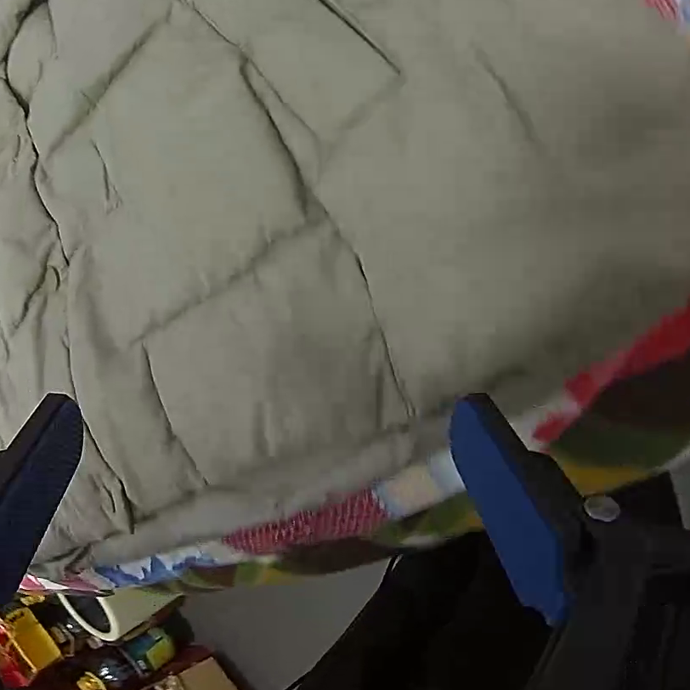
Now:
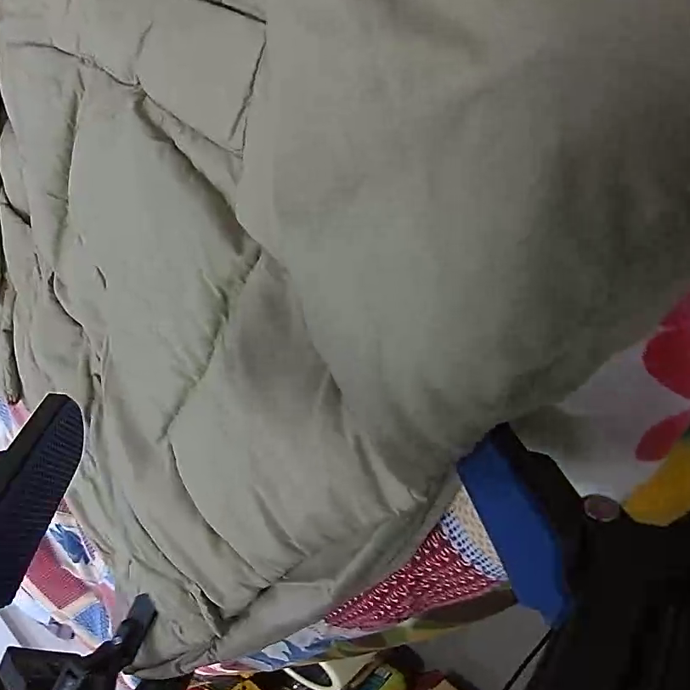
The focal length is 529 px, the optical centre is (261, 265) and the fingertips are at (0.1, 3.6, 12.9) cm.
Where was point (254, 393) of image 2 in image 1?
[290, 327]
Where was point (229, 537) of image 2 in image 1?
[190, 439]
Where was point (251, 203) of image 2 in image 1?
[331, 186]
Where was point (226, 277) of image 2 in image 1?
[282, 230]
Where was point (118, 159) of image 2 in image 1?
[196, 99]
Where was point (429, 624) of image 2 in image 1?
[286, 566]
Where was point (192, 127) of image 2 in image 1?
[291, 109]
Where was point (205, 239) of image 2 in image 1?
[272, 195]
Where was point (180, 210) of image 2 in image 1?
[254, 164]
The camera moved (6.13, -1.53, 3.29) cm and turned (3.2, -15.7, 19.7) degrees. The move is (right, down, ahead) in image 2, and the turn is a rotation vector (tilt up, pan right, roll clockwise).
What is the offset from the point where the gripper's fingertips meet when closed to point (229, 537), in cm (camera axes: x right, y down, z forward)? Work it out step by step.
In image 1: (190, 439)
Lens distortion: significant, but it mostly cancels in the depth
With the camera's turn undone = (190, 439) rotated by (-3.2, 15.7, -19.7) degrees = (404, 464)
Shift in x = 404 - 229 = 175 px
Pixels from centre = 404 - 261 = 143 px
Depth = (focal length × move right - pixels from centre × move ahead) / shift = (529 × 6.13 - 143 × 3.29) / 175 = (3242.77 - 470.47) / 175 = 2772.3 / 175 = 15.8 cm
Right of the camera ≈ -1.1 cm
Down from the camera ≈ 9.0 cm
Offset = (right, down, depth) - fingertips = (-1.1, 9.0, 15.8) - (0.1, 3.6, 12.9) = (-1.2, 5.4, 2.9) cm
Would closing now pinch that exact spot? no
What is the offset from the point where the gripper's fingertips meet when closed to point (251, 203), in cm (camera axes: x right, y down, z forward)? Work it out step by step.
In image 1: (331, 186)
Lens distortion: small
With the camera's turn undone = (331, 186) rotated by (-3.2, 15.7, -19.7) degrees = (455, 165)
Shift in x = 455 - 251 = 204 px
Pixels from centre = 455 - 261 = 194 px
Depth = (focal length × move right - pixels from centre × move ahead) / shift = (529 × 6.13 - 194 × 3.29) / 204 = (3242.77 - 638.26) / 204 = 2604.51 / 204 = 12.8 cm
Right of the camera = (x - centre x) × depth / focal length = (251 - 261) × 12.8 / 529 = -0.2 cm
Down from the camera = (y - centre y) × depth / focal length = (203 - 265) × 12.8 / 529 = -1.5 cm
Offset = (right, down, depth) - fingertips = (-0.2, -1.5, 12.8) - (0.1, 3.6, 12.9) = (-0.3, -5.1, -0.1) cm
Would closing now pinch that exact spot? no
